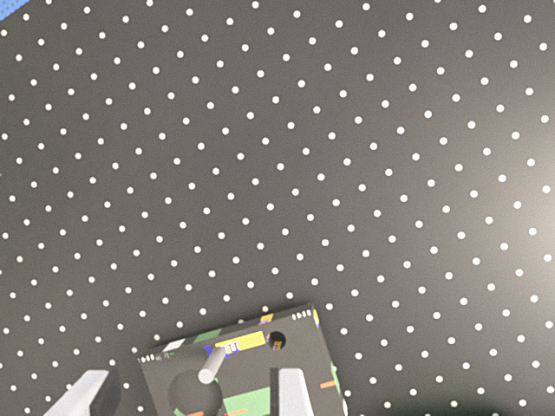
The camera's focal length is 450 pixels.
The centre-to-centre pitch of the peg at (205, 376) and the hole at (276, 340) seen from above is 1.5 inches.
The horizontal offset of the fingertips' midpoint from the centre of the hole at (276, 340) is 1.9 inches.
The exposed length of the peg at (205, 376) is 1.3 inches.
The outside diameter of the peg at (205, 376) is 0.3 inches.
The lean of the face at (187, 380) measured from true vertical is 90 deg.
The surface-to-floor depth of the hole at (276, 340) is 0.5 inches.
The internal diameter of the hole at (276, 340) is 0.5 inches.
